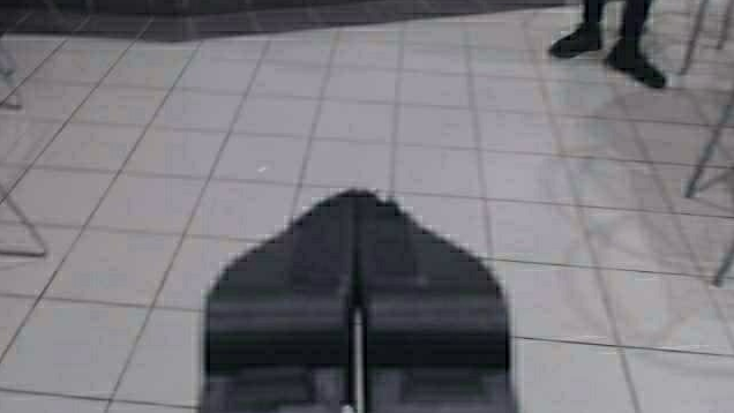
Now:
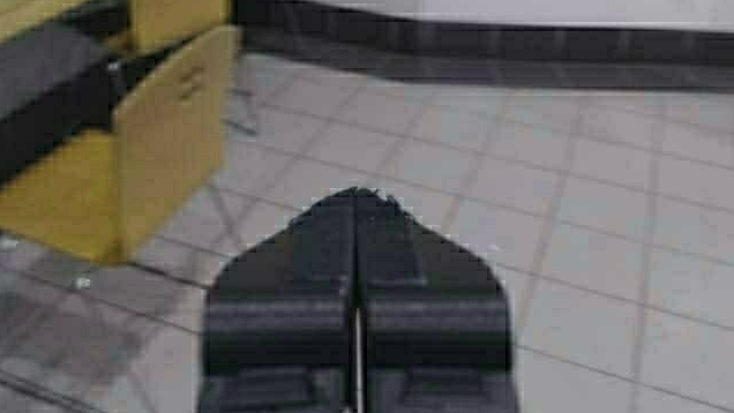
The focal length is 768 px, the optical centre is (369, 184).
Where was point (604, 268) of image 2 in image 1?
[359, 170]
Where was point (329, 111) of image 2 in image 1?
[95, 77]
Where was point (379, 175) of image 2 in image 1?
[150, 127]
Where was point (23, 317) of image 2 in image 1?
out of view
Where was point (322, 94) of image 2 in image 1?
[86, 62]
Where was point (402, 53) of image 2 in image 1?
[162, 16]
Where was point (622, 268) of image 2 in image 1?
[375, 167]
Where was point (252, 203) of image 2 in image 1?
[23, 171]
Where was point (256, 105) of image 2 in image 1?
[17, 82]
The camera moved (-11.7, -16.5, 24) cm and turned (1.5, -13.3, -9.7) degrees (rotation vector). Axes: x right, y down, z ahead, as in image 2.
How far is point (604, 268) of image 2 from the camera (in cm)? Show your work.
Match in image 1: (359, 170)
Lens distortion: small
Without the rotation = (359, 170) rotated by (-1.5, 13.3, 9.7) degrees = (540, 204)
Disparity in x = 540 - 604 = -64 px
Pixels from centre = 540 - 369 = 171 px
Depth = (focal length * move right - pixels from centre * move ahead) / disparity = (768 * (-11.7) - 171 * 24) / (-64) = (-8985.6 - 4104) / (-64) = -13089.6 / (-64) = 204.5 cm
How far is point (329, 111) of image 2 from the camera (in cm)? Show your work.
Match in image 1: (95, 77)
Lens distortion: small
Without the rotation = (95, 77) rotated by (-1.5, 13.3, 9.7) degrees = (302, 75)
Disparity in y = 75 - 111 = -36 px
Pixels from centre = 75 - 184 = -109 px
Depth = (focal length * move down - pixels from centre * move ahead) / disparity = (768 * (-16.5) - (-109) * 24) / (-36) = (-12672 - (-2616)) / (-36) = -10056 / (-36) = 279.3 cm
